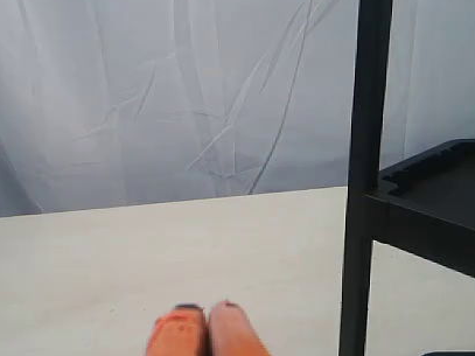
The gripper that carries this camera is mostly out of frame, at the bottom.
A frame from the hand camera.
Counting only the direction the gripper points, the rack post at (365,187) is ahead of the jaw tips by 16.3 centimetres.
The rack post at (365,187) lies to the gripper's right.
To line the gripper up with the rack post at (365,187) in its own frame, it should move 7.9 centimetres to the right and 2.5 centimetres down.
